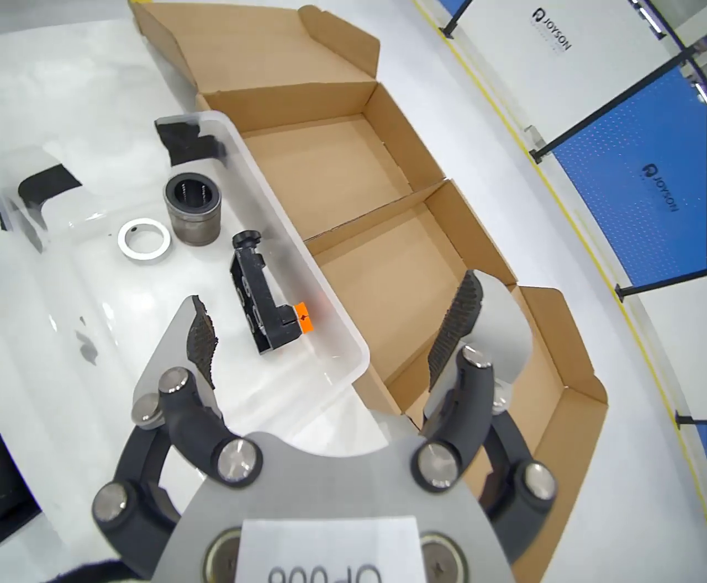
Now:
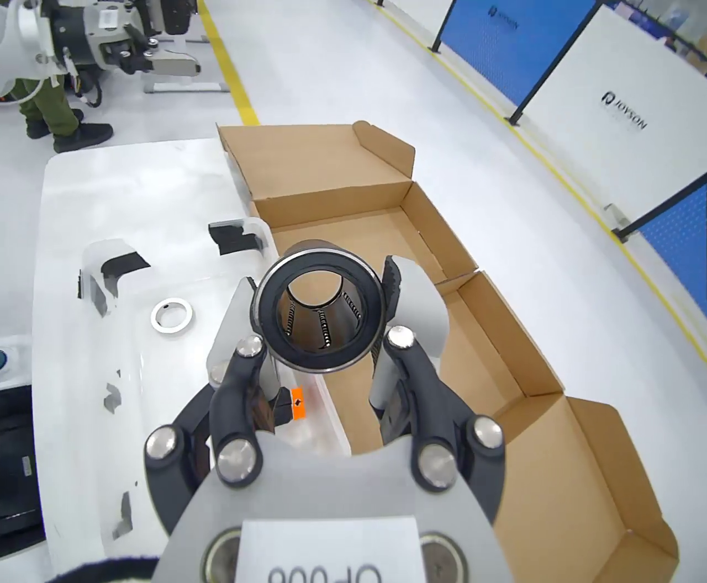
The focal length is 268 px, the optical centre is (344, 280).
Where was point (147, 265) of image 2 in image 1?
[77, 183]
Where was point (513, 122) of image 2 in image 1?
[448, 34]
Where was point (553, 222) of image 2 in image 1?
[482, 144]
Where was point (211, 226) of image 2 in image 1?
[159, 123]
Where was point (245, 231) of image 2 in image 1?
[202, 131]
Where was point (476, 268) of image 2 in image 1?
[444, 177]
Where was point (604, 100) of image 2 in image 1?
[534, 17]
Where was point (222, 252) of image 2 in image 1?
[174, 161]
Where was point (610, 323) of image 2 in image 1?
[524, 236]
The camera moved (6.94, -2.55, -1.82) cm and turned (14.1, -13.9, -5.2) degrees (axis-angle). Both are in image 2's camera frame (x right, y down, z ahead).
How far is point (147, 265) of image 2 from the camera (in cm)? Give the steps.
In image 1: (77, 183)
Lens distortion: too large to triangulate
Estimated depth: about 32.3 cm
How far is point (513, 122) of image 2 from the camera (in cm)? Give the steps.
In image 1: (448, 34)
Lens distortion: too large to triangulate
Estimated depth: about 238.0 cm
